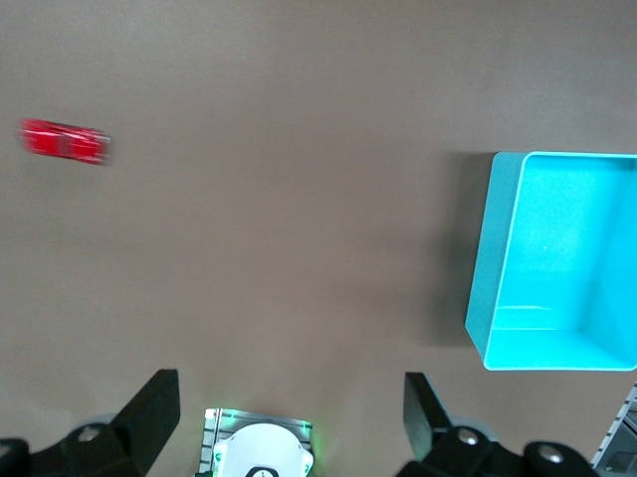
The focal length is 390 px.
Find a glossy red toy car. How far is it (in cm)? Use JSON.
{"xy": [47, 138], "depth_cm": 54.5}
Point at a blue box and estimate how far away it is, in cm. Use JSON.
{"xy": [553, 298], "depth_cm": 65.0}
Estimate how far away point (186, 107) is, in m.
0.540
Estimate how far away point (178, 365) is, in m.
0.672
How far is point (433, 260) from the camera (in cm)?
62.5
